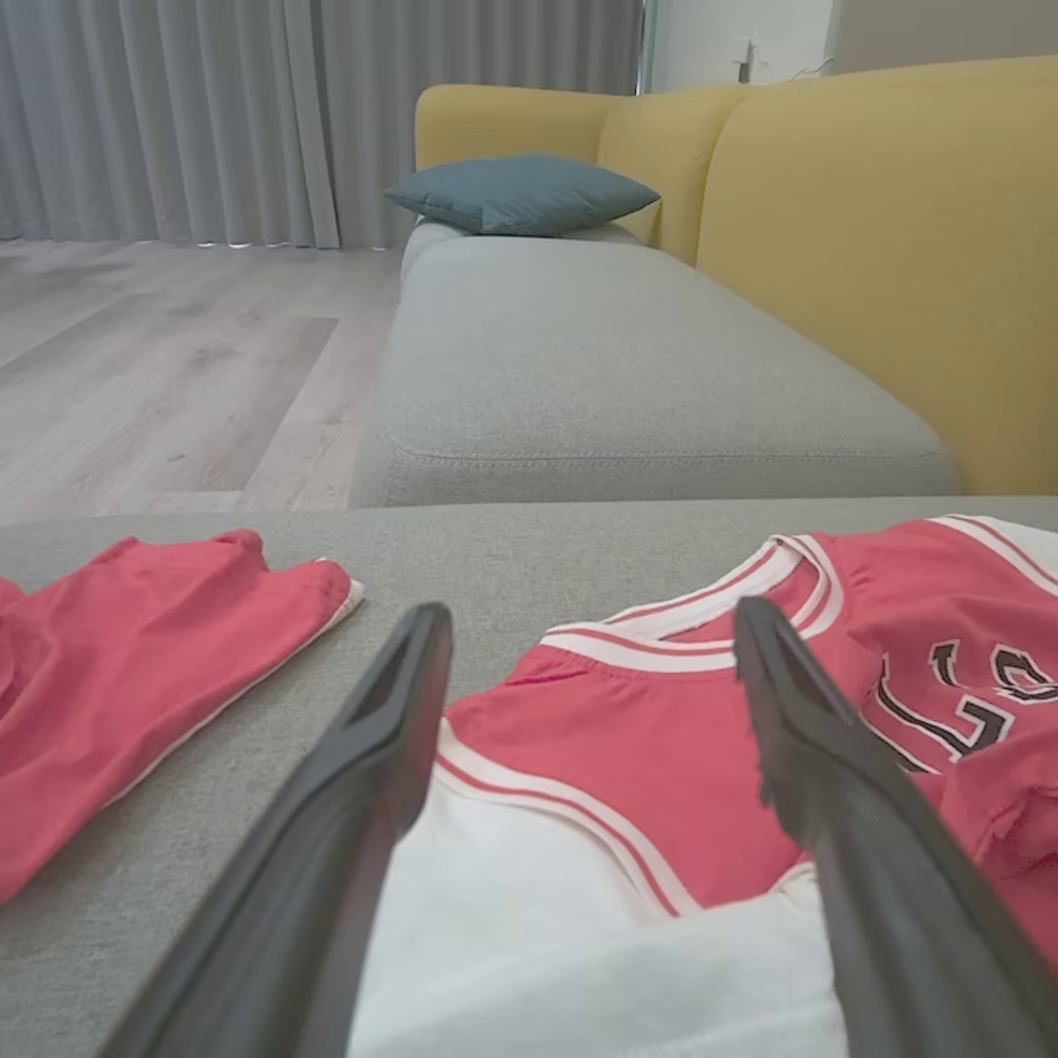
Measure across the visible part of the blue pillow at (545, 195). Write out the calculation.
Real size ≈ 65.6 cm
Opposite edges: (387, 190), (658, 200)
Size in pixels = √((658 - 387)² + (200 - 190)²) = 271 px
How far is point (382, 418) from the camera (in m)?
0.655
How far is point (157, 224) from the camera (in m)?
3.200
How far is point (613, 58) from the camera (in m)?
3.160
